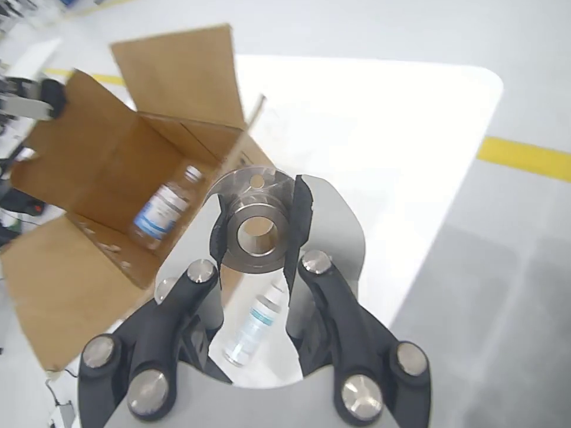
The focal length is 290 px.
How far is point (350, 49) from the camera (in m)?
1.416
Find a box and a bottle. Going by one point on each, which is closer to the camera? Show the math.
Box: pixel (76, 275), depth ≈ 36.5 cm
Bottle: pixel (153, 223), depth ≈ 53.0 cm
Depths: 36.5 < 53.0
Closer: box
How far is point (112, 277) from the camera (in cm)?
35.5
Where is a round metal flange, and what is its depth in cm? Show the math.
Location: (252, 193)
Edges: (243, 272), (252, 166)
Span in pixels = sqrt((252 - 243)^2 + (272 - 166)^2) = 106 px
Real span ≈ 4.8 cm
Depth = focal length * real span / span in pixels = 290 * 4.8 / 106 = 13.1 cm
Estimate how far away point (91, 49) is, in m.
3.531
